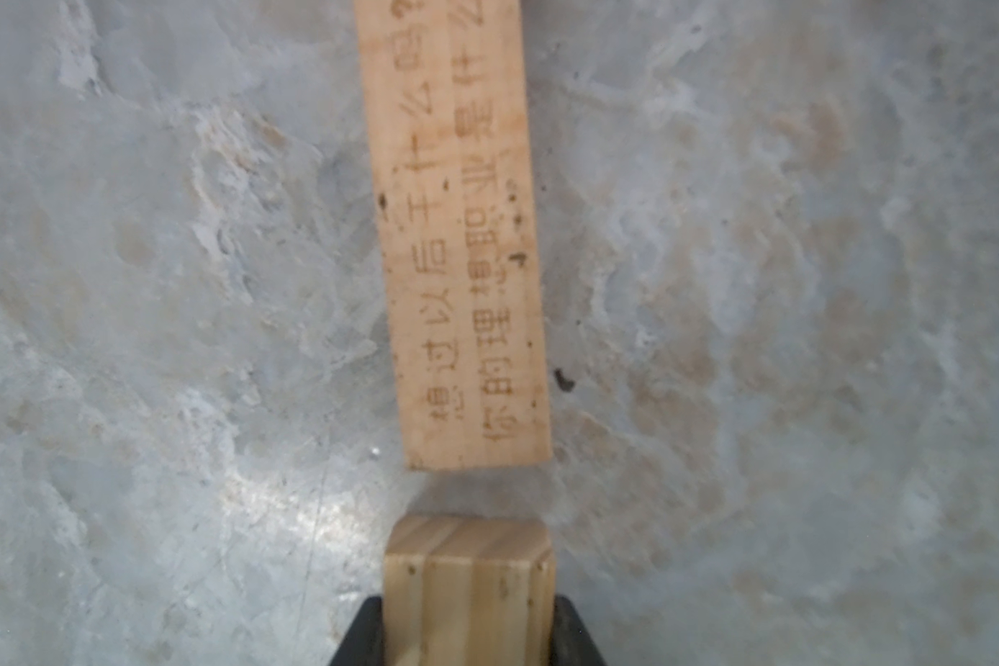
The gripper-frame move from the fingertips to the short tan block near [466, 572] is 0.1 cm left, 1.9 cm up and 0.4 cm back.
